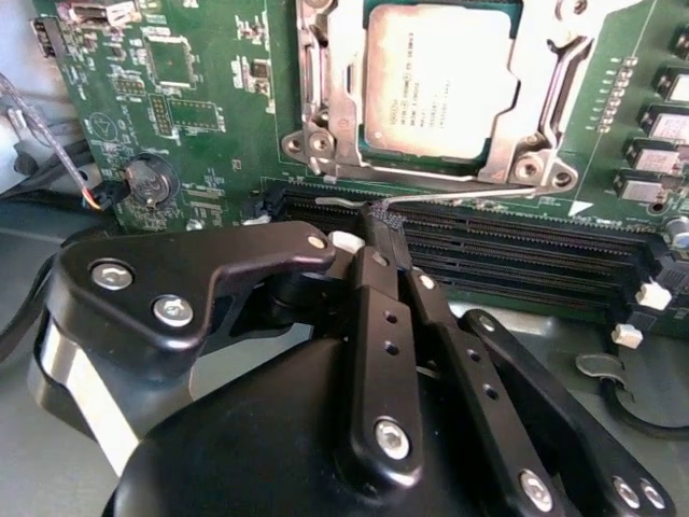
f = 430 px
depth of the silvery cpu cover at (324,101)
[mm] 140 mm.
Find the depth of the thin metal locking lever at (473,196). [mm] 151 mm.
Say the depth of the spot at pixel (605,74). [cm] 12.0 cm.
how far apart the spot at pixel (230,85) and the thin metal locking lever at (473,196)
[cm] 9.5 cm.
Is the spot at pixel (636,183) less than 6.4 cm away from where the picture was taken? No.
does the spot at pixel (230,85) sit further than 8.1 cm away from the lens Yes.
